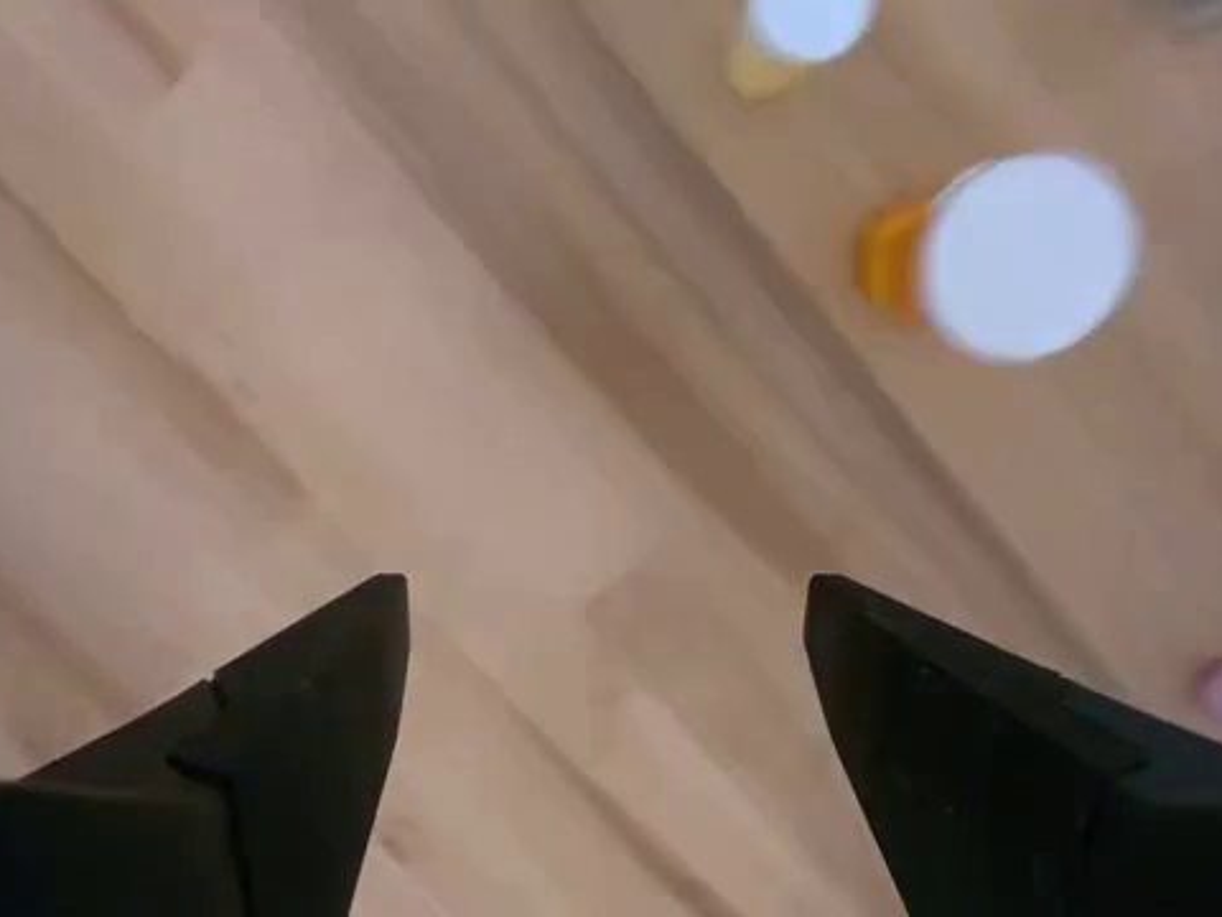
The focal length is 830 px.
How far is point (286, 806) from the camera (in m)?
0.07
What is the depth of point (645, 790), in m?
0.35
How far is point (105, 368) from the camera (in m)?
0.32
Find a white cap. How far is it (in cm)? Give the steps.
Pixel: (1029, 268)
Opposite edges: (922, 258), (1136, 258)
Span in the image = 1136 - 922 = 214 px
True span: about 4.6 cm
Depth = focal length * true span / span in the image = 830 * 4.6 / 214 = 17.8 cm
